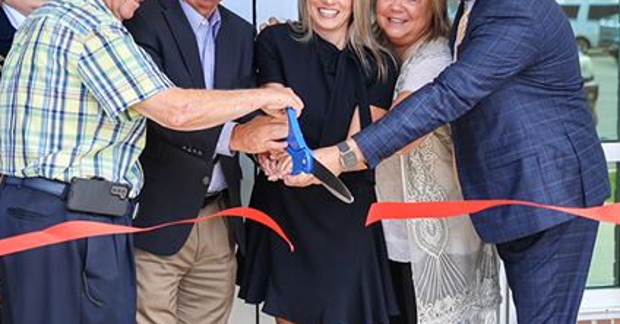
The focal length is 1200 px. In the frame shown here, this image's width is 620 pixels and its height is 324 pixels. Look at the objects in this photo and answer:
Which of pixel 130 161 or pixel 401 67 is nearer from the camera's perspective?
pixel 130 161

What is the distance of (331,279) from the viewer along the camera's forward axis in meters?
3.98

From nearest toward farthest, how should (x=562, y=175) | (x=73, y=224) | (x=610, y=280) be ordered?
(x=73, y=224)
(x=562, y=175)
(x=610, y=280)

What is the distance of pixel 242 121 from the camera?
405 cm

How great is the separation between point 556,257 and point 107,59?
5.37 feet

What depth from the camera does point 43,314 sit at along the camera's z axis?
336 cm

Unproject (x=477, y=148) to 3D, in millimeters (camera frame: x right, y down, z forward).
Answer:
(547, -44, 4001)

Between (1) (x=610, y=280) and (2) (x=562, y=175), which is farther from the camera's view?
(1) (x=610, y=280)

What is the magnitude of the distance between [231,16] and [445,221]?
39.8 inches

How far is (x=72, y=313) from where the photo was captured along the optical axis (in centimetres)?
336

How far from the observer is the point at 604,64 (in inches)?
207

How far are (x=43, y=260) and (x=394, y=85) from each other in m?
1.42

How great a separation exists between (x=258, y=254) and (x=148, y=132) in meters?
0.63

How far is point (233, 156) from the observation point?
4.12 meters

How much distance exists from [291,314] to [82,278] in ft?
2.90

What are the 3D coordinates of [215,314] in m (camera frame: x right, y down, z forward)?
(-0.32, 0.52, 4.05)

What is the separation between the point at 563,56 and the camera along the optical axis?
3985 mm

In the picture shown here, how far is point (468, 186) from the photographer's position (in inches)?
159

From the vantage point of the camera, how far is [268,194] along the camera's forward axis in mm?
4098

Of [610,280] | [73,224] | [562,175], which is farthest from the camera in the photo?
[610,280]

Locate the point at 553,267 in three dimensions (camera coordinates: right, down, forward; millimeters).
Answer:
(792, 347, 3977)

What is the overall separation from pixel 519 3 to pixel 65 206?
5.19 ft

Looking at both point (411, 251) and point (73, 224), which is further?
point (411, 251)
